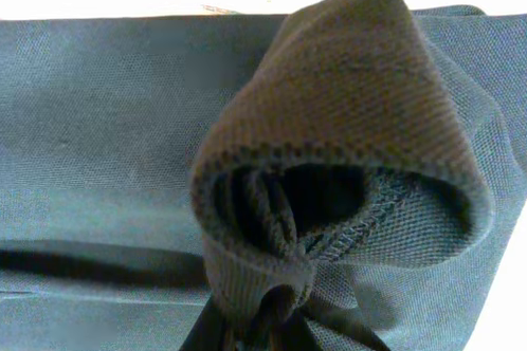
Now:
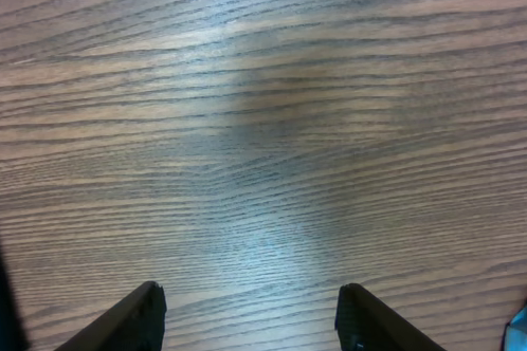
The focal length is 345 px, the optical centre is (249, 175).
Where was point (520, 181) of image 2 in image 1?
out of view
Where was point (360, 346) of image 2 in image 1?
on the gripper
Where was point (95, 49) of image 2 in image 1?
out of view
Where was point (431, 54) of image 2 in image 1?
out of view
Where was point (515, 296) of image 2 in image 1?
out of view
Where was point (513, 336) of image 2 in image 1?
out of view
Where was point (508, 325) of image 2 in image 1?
out of view
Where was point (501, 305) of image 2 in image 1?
out of view
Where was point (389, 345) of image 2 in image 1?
on the gripper
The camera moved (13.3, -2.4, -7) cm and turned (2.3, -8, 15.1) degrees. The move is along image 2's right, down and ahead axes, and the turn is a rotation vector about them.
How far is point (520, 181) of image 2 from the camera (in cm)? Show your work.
Same point in image 1: out of view, so can't triangulate
Depth by eye: about 19.5 cm
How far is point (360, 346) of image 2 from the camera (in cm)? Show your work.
Same point in image 1: it moves with the camera, so can't triangulate
Depth by eye: about 7.9 cm
